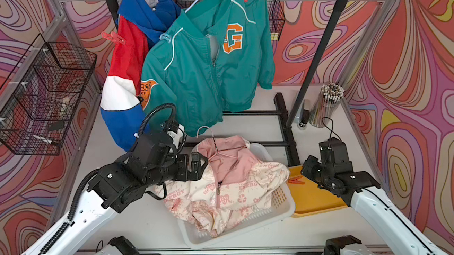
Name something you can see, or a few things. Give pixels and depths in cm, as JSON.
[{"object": "small black bottle", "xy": [305, 116], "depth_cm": 105.1}, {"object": "green kids jacket", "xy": [213, 60], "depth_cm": 73.6}, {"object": "cup of pencils", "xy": [331, 94], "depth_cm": 94.6}, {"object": "white perforated plastic basket", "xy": [280, 206], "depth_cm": 82.7}, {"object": "black clothes rack", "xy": [289, 120], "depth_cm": 99.9}, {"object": "red clothespin on blue jacket", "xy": [118, 38], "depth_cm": 54.6}]
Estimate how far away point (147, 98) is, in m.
0.667
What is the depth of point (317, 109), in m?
1.027
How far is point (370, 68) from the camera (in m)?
1.042
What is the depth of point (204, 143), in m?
0.805
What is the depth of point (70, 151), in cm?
102.9
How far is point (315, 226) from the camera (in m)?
0.832
